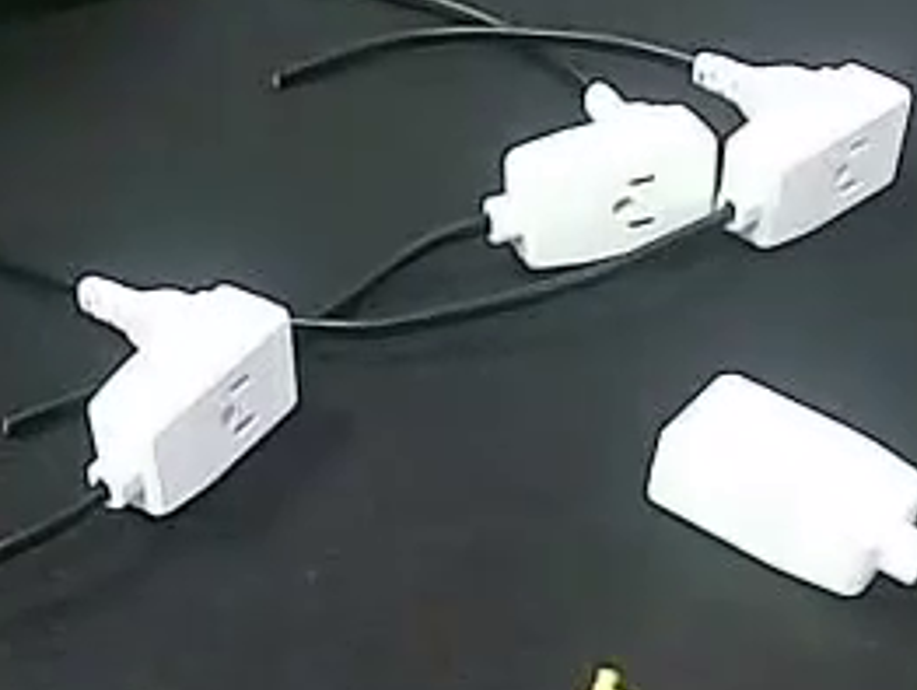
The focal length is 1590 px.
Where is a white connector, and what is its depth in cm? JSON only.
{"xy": [208, 383], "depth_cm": 32.7}
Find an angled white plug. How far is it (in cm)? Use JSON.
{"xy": [775, 478], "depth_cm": 31.4}
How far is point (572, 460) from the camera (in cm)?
34.3
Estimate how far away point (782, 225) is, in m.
0.38
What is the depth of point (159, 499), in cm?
32.9
